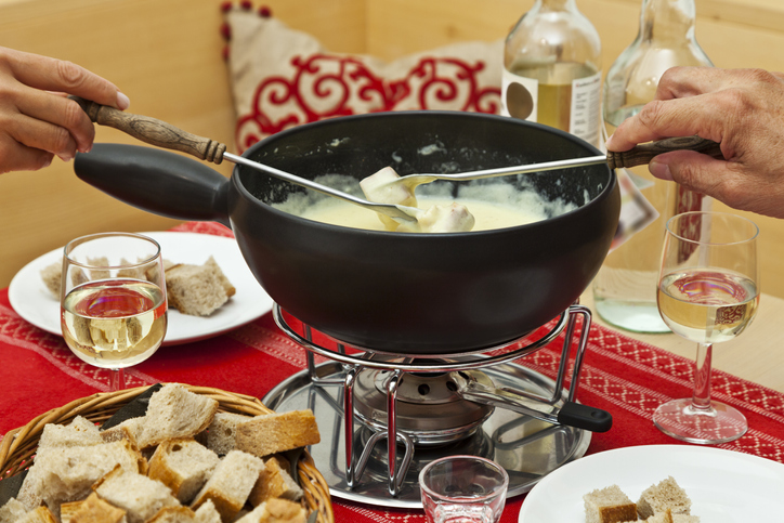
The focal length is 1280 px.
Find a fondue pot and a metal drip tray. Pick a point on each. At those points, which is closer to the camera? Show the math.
Fondue pot: pixel (390, 263), depth ≈ 70.4 cm
Metal drip tray: pixel (491, 436), depth ≈ 84.8 cm
Depths: 70.4 < 84.8
Answer: fondue pot
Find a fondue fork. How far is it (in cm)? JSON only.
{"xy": [218, 155], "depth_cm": 78.6}
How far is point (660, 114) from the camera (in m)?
0.798
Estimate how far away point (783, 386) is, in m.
0.925
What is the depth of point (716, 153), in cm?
81.7
